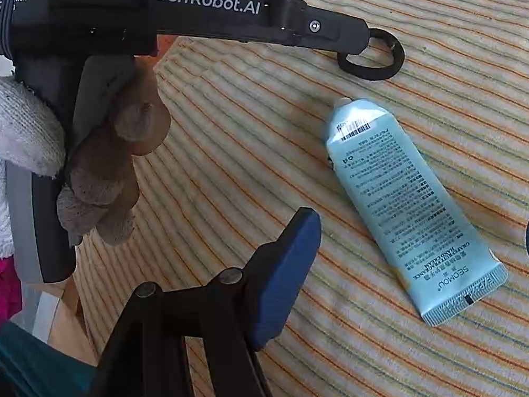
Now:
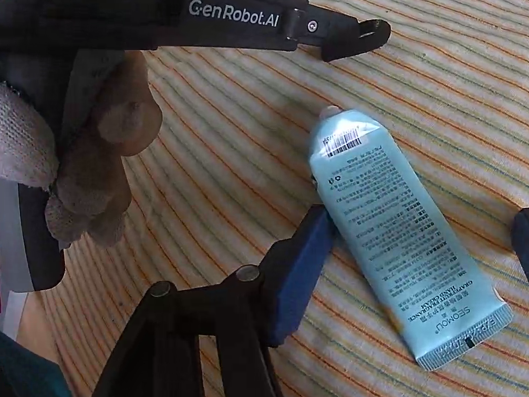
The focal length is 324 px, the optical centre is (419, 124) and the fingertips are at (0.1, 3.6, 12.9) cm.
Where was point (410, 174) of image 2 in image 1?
[413, 152]
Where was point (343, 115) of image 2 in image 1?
[354, 104]
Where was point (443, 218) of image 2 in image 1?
[443, 188]
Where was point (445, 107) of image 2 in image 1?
[444, 92]
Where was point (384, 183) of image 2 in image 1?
[391, 160]
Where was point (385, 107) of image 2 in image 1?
[392, 96]
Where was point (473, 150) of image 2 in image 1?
[469, 129]
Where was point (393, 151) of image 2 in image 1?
[398, 133]
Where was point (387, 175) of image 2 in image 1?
[393, 153]
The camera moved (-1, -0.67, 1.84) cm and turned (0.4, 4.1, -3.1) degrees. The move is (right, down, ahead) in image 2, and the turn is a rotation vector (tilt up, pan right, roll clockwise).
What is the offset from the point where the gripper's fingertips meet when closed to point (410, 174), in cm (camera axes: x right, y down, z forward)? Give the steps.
Same point in image 1: (413, 152)
Lens distortion: small
With the camera's turn undone = (413, 152) rotated by (-0.4, -4.1, 3.1) degrees = (388, 153)
Parallax in x = 388 - 410 = -22 px
Pixels from centre = 388 - 419 = -31 px
Depth = (focal length × move right - pixels from centre × move ahead) / parallax = (324 × (-1) - (-31) × 1.84) / (-22) = (-324 - (-57.04)) / (-22) = -266.96 / (-22) = 12.1 cm
Right of the camera = (x - centre x) × depth / focal length = (410 - 419) × 12.1 / 324 = -0.3 cm
Down from the camera = (y - centre y) × depth / focal length = (174 - 124) × 12.1 / 324 = 1.9 cm
Offset = (right, down, depth) - fingertips = (-0.3, 1.9, 12.1) - (0.1, 3.6, 12.9) = (-0.4, -1.7, -0.8) cm
Between the fingers? no
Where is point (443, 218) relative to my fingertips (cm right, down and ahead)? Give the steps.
Same point in image 1: (443, 188)
Lens distortion: small
With the camera's turn undone = (443, 188) rotated by (-0.4, -4.1, 3.1) degrees = (416, 191)
Parallax in x = 416 - 443 = -27 px
Pixels from centre = 416 - 419 = -3 px
Depth = (focal length × move right - pixels from centre × move ahead) / parallax = (324 × (-1) - (-3) × 1.84) / (-27) = (-324 - (-5.52)) / (-27) = -318.48 / (-27) = 11.8 cm
Right of the camera = (x - centre x) × depth / focal length = (443 - 419) × 11.8 / 324 = 0.9 cm
Down from the camera = (y - centre y) × depth / focal length = (218 - 124) × 11.8 / 324 = 3.4 cm
Offset = (right, down, depth) - fingertips = (0.9, 3.4, 11.8) - (0.1, 3.6, 12.9) = (0.8, -0.2, -1.1) cm
Between the fingers? yes
